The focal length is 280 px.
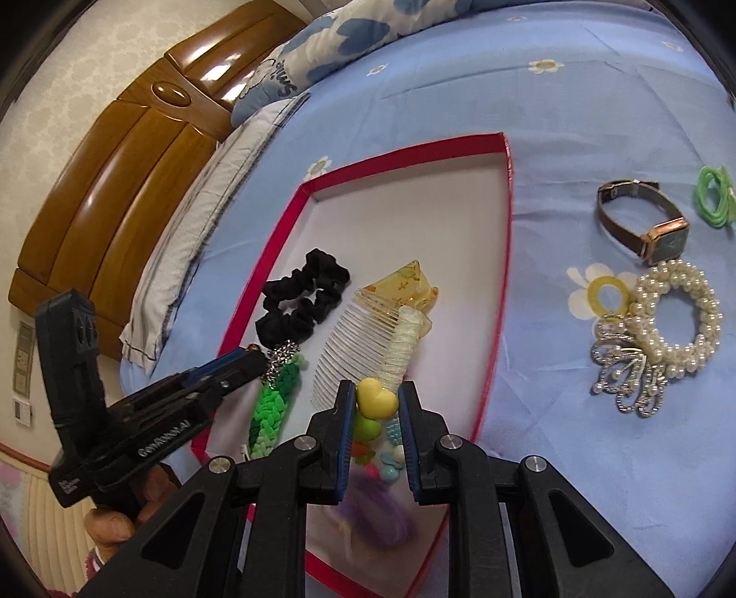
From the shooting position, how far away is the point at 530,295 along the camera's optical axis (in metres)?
0.130

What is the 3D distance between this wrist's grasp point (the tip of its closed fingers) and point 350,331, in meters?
0.036

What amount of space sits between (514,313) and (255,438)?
0.184 m

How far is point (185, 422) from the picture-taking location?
0.108m

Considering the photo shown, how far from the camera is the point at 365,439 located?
0.415ft

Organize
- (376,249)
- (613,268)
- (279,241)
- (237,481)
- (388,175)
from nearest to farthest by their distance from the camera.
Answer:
(237,481) → (613,268) → (376,249) → (388,175) → (279,241)

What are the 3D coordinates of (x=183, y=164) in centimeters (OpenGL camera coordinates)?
(-63.9, 50.6, -68.5)

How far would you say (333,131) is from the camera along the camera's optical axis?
1.157 feet

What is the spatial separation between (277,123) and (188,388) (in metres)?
0.654

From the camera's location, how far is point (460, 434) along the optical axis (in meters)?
0.121

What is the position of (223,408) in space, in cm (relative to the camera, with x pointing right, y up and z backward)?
(-13.5, -8.3, -21.8)

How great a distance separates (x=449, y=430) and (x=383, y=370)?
0.147 ft

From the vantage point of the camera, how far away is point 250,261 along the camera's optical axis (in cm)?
31.7

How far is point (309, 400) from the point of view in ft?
0.587

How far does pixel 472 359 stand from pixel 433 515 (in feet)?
0.263

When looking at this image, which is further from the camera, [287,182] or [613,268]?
[287,182]

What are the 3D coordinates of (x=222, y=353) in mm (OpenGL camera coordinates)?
(-130, -32, -218)

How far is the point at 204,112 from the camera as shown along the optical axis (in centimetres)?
68.7

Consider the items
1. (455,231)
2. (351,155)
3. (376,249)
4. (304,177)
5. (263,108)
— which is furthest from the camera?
(263,108)

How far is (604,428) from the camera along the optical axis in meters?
0.085

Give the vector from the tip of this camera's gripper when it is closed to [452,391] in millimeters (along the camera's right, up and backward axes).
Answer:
(37, 0, -3)

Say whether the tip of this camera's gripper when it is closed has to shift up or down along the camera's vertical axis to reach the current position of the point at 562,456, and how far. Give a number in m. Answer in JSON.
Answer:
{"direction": "down", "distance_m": 0.024}

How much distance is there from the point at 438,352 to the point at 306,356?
97 mm

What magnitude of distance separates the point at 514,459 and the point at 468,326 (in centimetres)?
7.1

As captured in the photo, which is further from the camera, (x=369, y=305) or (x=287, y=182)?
(x=287, y=182)

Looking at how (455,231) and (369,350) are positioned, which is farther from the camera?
(455,231)

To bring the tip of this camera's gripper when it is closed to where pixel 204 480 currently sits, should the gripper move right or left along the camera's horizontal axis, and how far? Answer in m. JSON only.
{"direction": "left", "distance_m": 0.046}
